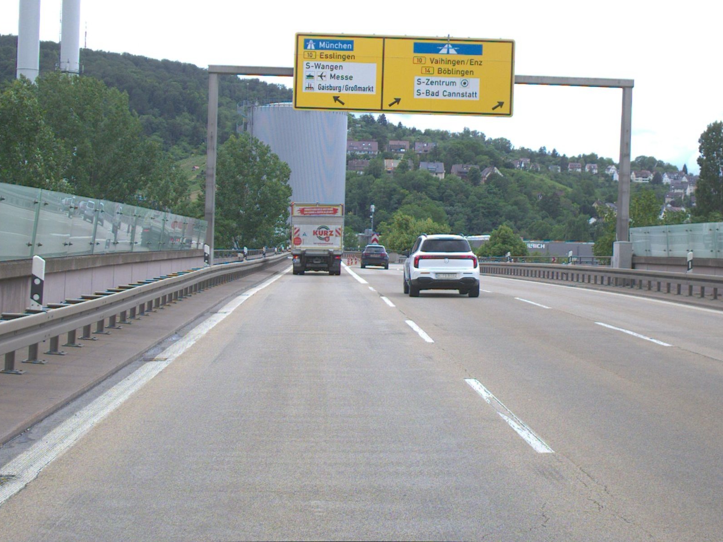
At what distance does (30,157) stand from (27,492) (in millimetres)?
50604

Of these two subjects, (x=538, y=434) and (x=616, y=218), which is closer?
(x=538, y=434)

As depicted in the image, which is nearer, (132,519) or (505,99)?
(132,519)

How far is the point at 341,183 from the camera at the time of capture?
75.2m

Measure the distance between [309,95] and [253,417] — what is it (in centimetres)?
4343

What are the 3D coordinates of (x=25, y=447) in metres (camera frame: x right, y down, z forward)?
(-2.48, 1.29, 11.39)

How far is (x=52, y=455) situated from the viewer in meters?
11.0

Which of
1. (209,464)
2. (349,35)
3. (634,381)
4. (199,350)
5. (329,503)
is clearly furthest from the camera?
(349,35)

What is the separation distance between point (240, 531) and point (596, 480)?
291 cm

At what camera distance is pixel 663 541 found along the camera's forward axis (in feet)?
26.5

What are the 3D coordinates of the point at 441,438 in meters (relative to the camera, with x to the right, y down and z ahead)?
(0.63, 1.32, 12.22)

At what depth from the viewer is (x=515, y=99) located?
56.3 m

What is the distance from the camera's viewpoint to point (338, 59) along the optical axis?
56.2 m

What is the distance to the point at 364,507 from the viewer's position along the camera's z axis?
9097 mm

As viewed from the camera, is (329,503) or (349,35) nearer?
(329,503)

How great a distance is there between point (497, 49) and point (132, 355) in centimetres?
3878

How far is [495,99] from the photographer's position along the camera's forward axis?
56.3 meters

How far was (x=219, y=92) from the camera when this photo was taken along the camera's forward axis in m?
56.9

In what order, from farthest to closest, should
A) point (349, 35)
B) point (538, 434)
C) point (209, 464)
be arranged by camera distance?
point (349, 35) > point (538, 434) > point (209, 464)

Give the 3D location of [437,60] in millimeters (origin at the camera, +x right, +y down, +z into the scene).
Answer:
(2763, -7577, 56207)

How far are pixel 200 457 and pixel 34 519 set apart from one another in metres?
2.65

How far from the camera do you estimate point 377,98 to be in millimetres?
56250

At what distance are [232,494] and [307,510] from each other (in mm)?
687
